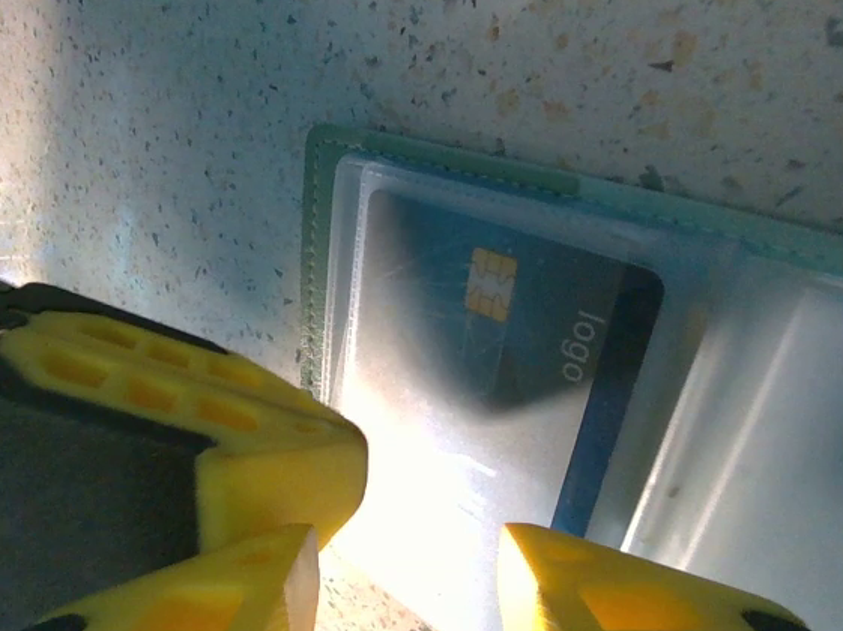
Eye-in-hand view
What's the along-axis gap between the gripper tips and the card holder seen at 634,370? 0.6 centimeters
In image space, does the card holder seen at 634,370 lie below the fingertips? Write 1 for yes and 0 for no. 0
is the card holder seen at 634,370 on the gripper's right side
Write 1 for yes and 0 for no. 1
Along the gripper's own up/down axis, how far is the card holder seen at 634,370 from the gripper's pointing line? Up 3.0 centimeters
